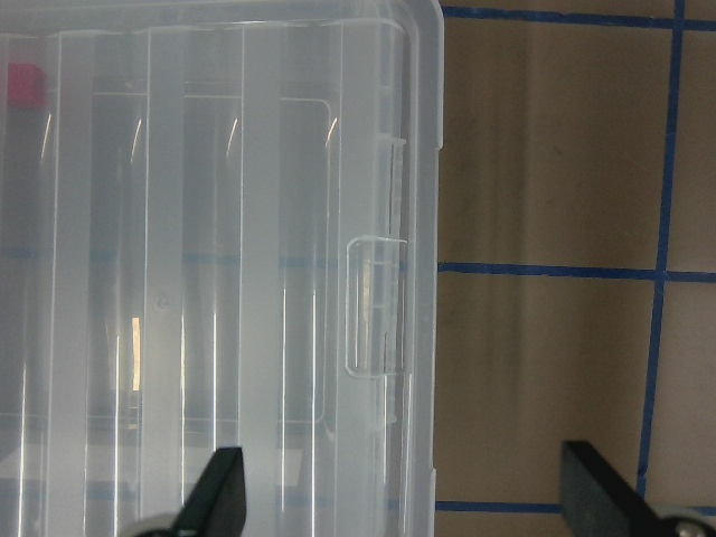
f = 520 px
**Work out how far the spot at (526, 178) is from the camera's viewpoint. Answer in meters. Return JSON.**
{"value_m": 0.489}

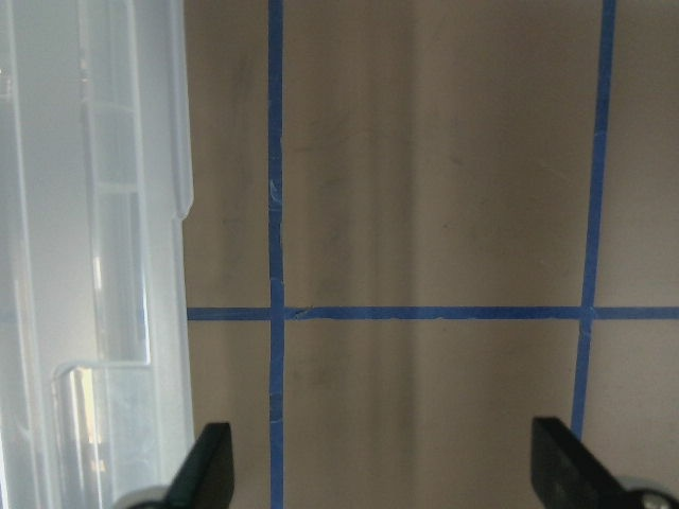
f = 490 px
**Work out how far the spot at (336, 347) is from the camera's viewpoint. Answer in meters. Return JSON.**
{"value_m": 0.368}

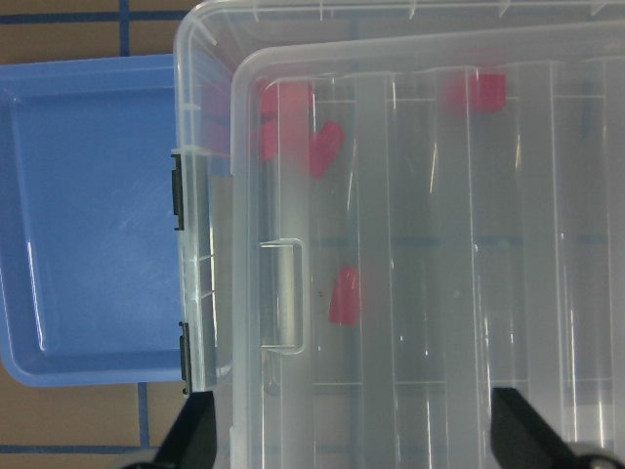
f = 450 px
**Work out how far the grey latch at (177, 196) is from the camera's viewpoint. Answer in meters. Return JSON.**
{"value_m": 0.317}

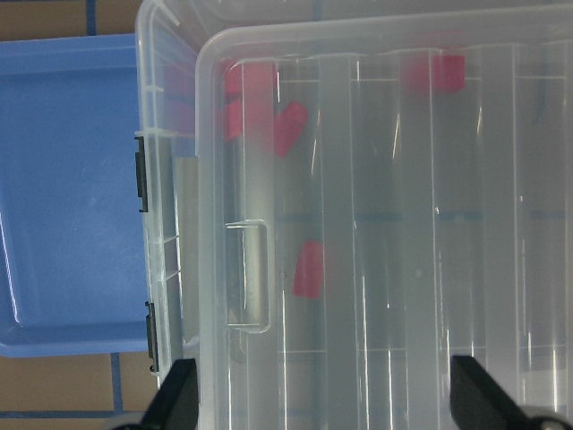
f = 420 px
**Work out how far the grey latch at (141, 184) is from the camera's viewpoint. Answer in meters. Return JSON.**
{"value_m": 0.295}

